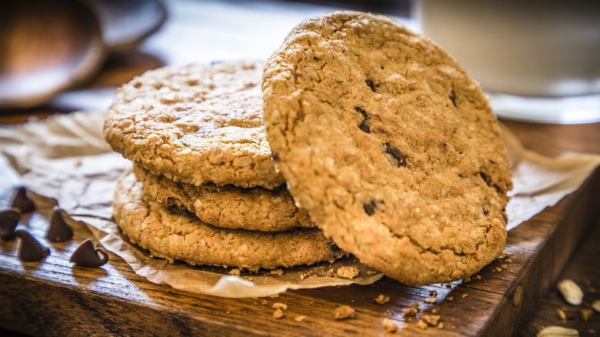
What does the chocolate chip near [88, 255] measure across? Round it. Approx. 0.01 m.
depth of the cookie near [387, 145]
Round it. Approx. 0.22 m.
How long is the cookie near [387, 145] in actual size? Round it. Approx. 0.08 m.
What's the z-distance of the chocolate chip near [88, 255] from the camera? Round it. Approx. 0.23 m.
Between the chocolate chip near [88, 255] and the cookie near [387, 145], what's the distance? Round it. Approx. 0.09 m.
